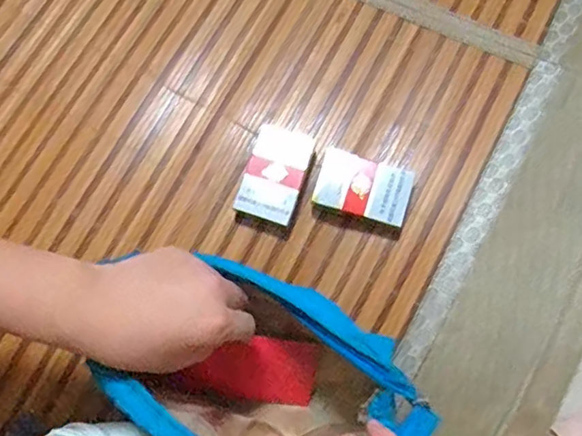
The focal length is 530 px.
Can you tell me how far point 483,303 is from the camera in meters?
0.488

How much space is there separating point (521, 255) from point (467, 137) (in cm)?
12.2

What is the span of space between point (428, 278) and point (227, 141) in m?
0.231

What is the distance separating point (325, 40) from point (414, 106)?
0.374ft

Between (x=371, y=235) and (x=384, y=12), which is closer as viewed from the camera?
(x=371, y=235)

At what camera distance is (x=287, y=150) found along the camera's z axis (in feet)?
1.630

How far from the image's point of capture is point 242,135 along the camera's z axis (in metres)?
0.517

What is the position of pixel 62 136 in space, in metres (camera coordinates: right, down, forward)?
(-0.222, -0.079, 0.515)

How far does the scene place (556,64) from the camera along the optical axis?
20.52 inches

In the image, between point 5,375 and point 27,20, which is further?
point 27,20

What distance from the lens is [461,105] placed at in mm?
520

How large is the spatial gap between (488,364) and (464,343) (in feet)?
0.095

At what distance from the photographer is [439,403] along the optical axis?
18.82 inches

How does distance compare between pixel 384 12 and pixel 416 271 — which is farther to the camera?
pixel 384 12

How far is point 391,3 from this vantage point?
55.0 centimetres

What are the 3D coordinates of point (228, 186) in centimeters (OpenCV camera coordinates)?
(-5.9, -3.0, 50.5)

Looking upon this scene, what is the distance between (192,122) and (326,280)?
200mm

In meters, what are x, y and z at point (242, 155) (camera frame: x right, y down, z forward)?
(-0.047, -0.060, 0.510)

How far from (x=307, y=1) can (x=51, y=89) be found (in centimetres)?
27.9

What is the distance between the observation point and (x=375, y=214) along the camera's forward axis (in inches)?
18.88

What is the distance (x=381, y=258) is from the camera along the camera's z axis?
49.4cm
